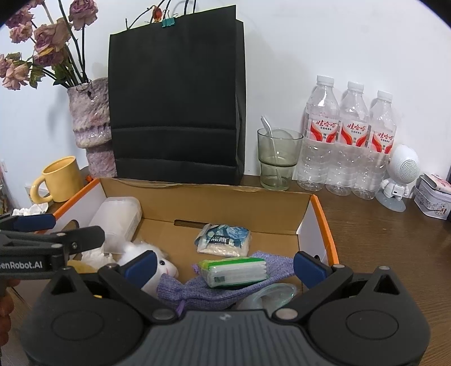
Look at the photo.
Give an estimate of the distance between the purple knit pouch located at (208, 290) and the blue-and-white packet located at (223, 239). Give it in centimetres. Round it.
About 10 cm apart.
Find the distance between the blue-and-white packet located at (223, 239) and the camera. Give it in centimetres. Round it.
It's roughly 26 cm from the lens.
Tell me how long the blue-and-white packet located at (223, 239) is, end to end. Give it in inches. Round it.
Looks like 3 in.
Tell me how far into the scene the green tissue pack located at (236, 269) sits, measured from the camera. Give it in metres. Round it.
Maybe 0.16 m.
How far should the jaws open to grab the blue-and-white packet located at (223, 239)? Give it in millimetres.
Somewhere near 42 mm.
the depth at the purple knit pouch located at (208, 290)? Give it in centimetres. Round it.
Roughly 16 cm from the viewpoint.
